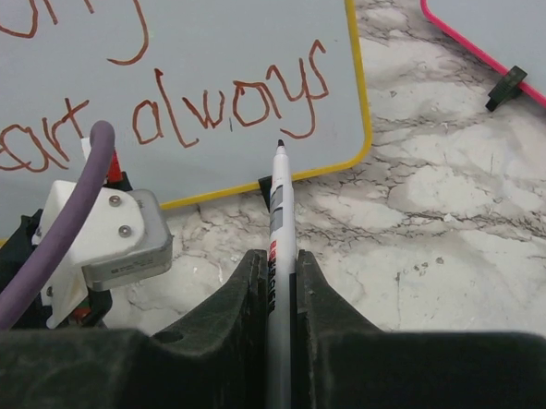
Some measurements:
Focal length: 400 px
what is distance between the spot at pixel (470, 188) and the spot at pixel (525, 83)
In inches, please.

roughly 4.0in

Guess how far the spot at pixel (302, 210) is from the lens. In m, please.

Somewhere near 0.342m.

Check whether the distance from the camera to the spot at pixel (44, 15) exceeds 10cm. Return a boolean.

True

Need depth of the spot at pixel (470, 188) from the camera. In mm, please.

Looks like 322mm.

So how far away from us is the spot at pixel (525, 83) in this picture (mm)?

It's 324mm away.

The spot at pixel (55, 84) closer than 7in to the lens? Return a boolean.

False

